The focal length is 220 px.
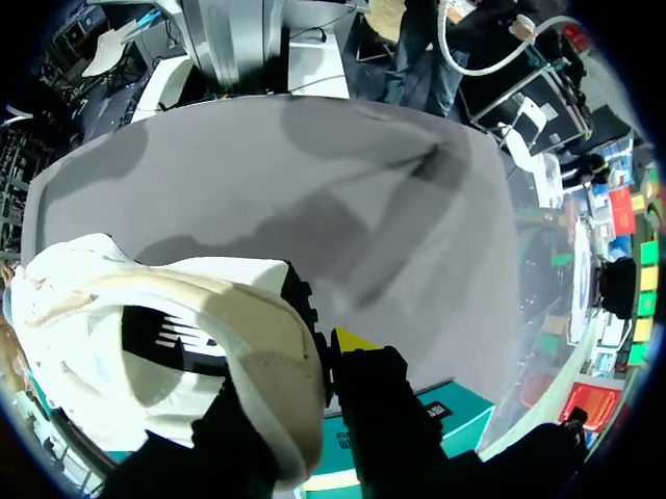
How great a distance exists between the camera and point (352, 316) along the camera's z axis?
0.343 meters

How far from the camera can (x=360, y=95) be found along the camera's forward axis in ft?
4.107

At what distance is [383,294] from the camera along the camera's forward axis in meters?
0.356

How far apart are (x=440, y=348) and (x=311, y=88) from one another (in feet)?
2.705

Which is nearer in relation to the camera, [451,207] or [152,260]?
[152,260]

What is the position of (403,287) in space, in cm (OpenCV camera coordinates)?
(13.4, 6.7, 36.4)

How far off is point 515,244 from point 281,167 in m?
0.622

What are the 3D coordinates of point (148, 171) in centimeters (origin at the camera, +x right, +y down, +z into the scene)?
(-33.5, -14.7, 29.4)

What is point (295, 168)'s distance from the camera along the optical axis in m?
0.347

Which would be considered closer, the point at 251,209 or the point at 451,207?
the point at 251,209

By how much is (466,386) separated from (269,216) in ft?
1.911

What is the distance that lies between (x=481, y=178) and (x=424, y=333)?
15.71 inches

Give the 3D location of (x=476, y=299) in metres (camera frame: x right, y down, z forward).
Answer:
(0.332, 0.113, 0.397)

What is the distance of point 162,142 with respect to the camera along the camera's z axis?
0.993 feet

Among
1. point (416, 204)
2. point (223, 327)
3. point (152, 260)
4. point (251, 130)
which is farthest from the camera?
point (416, 204)

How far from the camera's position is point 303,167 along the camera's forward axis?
34.9 cm

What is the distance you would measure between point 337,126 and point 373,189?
0.460 feet

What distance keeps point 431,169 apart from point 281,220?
317mm

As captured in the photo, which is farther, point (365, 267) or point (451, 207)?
point (451, 207)

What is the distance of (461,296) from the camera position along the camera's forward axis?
38.9 centimetres

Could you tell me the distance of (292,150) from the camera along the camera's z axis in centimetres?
34.9

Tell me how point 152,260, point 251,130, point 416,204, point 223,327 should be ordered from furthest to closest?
point 416,204 → point 251,130 → point 152,260 → point 223,327

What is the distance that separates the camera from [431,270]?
1.240ft
